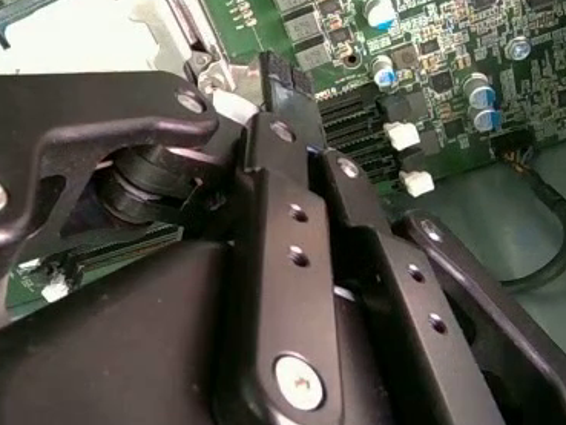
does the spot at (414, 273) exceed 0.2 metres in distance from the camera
no
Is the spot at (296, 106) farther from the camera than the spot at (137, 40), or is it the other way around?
the spot at (137, 40)
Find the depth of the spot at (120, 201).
0.112 metres
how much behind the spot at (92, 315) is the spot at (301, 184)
0.048 metres
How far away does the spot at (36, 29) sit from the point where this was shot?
0.186 metres
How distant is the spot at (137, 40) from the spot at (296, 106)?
0.068 metres
